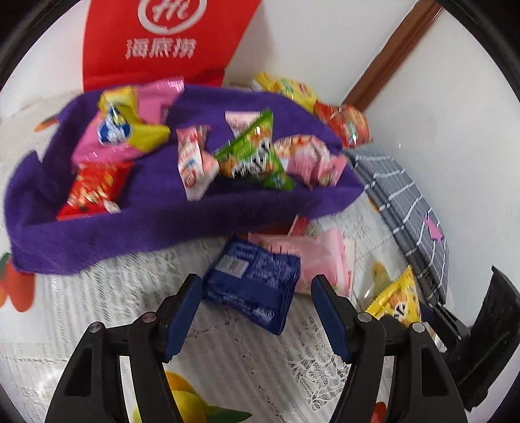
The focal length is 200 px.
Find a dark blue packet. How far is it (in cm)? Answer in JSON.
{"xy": [255, 281], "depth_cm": 11.8}
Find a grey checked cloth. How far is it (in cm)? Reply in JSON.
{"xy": [414, 225], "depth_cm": 26.0}
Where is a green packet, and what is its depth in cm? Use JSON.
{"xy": [250, 157], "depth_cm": 15.8}
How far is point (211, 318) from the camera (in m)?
0.120
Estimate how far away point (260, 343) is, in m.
0.122
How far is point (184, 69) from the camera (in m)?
0.205
